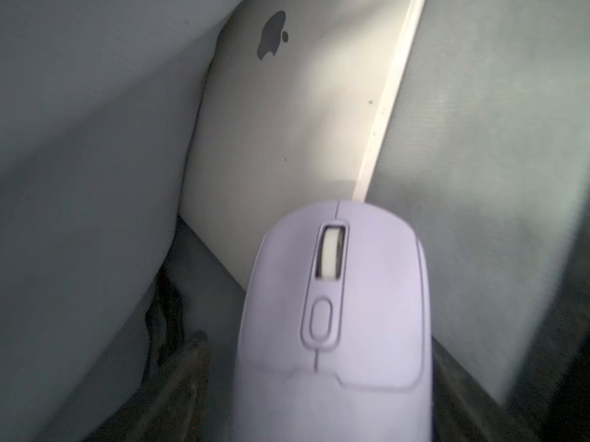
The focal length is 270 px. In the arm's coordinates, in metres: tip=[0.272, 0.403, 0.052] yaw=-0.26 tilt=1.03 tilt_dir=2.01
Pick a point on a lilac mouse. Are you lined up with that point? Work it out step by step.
Lilac mouse: pixel (338, 323)
Going straight down, the gripper lands at: (307, 352)
Error right in the picture ≈ 0.026 m
Error up in the picture ≈ 0.013 m
Picture right, in the arm's axes = (cos(yaw), sin(yaw)) = (cos(-0.26), sin(-0.26)) = (0.966, -0.257)
Picture up, in the arm's axes = (-sin(yaw), cos(yaw)) = (0.257, 0.966)
Move = error right × picture right + error up × picture up = 0.026 × (0.966, -0.257) + 0.013 × (0.257, 0.966) = (0.028, 0.006) m
Goal = tip + move = (0.272, 0.403) + (0.028, 0.006) = (0.300, 0.409) m
Length of the move = √(0.028² + 0.006²) = 0.029 m
Lined up (within 0.02 m)? 0.029 ≥ 0.02, so no
